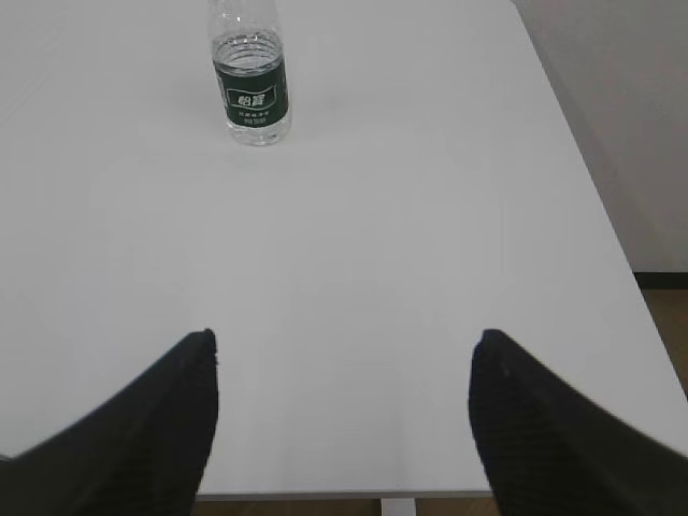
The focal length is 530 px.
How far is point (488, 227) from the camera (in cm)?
44.4
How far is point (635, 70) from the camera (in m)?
0.817
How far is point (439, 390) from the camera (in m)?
0.354
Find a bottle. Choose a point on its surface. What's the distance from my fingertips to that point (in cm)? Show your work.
Where the fingertips would meet: at (341, 349), depth ≈ 12.1 cm
Bottle: at (251, 72), depth ≈ 42.4 cm
Ahead = object depth - fingertip depth = 42.4 - 12.1 = 30.3 cm
Right of the fingertips ≈ -7.5 cm
Down from the fingertips ≈ -15.8 cm
Distance = √(ahead² + right² + down²) = √(30.3² + (-7.5)² + (-15.8)²) = 35.0 cm
